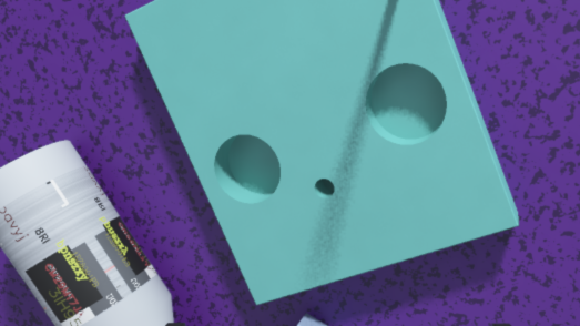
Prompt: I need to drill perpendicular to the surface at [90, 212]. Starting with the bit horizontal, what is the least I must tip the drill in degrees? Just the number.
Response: 13

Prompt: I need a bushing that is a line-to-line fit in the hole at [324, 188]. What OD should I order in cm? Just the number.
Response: 0.9

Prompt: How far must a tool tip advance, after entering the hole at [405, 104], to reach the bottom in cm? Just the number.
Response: 1.2

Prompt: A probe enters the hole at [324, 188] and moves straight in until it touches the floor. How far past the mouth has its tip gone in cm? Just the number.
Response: 1.3

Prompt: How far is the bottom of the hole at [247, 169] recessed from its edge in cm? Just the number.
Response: 1.6

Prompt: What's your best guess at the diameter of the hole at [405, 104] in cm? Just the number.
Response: 3.4

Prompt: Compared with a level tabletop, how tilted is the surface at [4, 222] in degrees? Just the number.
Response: 1

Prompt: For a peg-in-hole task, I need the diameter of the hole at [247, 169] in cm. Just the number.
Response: 3.2

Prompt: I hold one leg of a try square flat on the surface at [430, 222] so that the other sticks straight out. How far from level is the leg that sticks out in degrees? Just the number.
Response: 90

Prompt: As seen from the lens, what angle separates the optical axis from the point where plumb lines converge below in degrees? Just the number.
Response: 23

